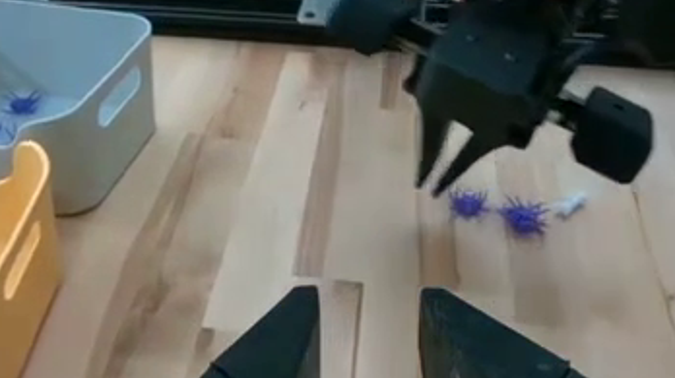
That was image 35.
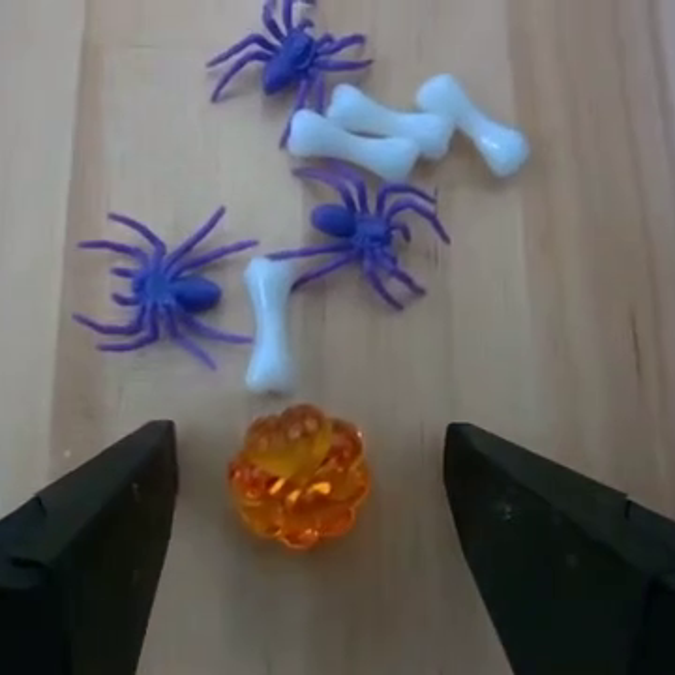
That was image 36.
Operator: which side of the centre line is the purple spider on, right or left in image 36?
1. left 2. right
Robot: 1
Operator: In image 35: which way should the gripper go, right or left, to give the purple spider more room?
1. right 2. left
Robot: 2
